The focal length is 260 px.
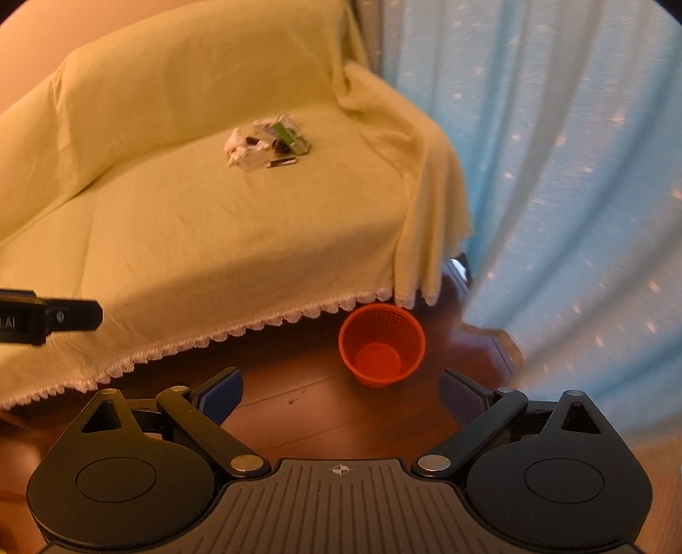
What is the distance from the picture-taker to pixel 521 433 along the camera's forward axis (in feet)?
0.230

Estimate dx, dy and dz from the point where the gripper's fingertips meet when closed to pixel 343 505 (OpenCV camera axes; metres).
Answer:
(-0.001, 0.007, -0.087)

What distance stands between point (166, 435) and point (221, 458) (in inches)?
1.48

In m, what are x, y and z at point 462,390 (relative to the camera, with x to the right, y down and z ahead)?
(0.050, 0.044, 0.102)

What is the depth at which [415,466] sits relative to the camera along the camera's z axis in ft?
0.178

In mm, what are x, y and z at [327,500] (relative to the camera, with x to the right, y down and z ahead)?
(-3, 44, 44)

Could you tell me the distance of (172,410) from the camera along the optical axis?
0.071 meters

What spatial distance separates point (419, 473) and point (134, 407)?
92 mm

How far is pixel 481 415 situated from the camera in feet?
0.236

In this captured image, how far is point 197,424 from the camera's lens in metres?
0.066

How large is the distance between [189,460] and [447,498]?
0.194ft

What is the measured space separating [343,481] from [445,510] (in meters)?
0.023

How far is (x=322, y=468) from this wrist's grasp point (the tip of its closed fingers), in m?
0.076

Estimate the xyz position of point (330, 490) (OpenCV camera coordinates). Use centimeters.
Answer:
(-0.3, 4.3, 4.6)

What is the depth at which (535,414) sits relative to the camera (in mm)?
69

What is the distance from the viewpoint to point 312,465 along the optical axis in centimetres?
5.5

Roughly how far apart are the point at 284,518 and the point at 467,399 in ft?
0.279

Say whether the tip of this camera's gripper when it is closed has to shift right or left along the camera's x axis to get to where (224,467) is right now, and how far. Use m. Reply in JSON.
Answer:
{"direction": "left", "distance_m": 0.029}

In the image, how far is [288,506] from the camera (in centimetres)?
4.1

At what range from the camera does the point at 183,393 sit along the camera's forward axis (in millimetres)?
85
